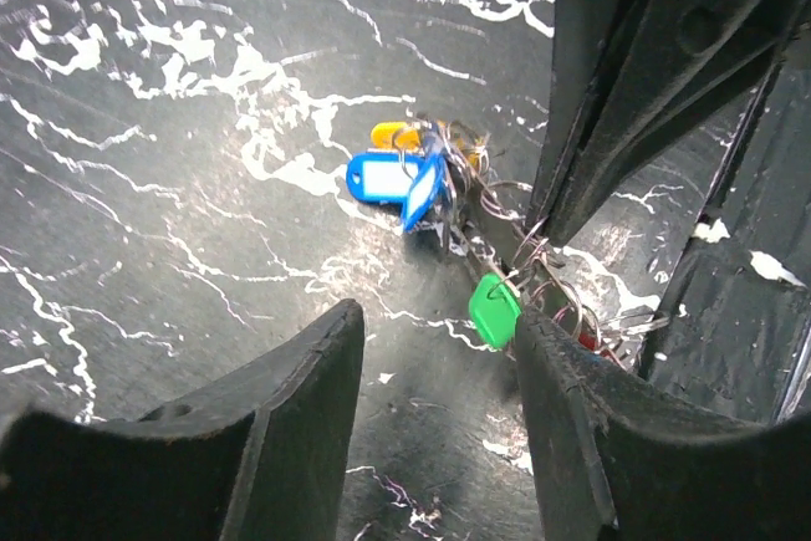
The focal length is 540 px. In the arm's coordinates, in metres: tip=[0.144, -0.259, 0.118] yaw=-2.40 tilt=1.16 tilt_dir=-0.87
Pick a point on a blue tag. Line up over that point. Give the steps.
Blue tag: at (380, 180)
Going straight down, the gripper lands at: (423, 347)
Error right in the picture: about -0.021 m
Error up in the picture: about 0.075 m
Picture right, in the arm's axes = (cos(yaw), sin(yaw)) = (cos(-2.40), sin(-2.40)) = (-0.737, -0.675)
Picture up, in the arm's axes = (-sin(yaw), cos(yaw)) = (0.675, -0.737)
Move = error right * picture right + error up * picture up = -0.021 * (-0.737, -0.675) + 0.075 * (0.675, -0.737) = (0.066, -0.041) m
Target = tip + move = (0.144, -0.259) + (0.066, -0.041) = (0.210, -0.300) m
Length of the move = sqrt(0.066^2 + (-0.041)^2) = 0.078 m
Lined up before moving (within 0.02 m)? 0.078 >= 0.02, so no
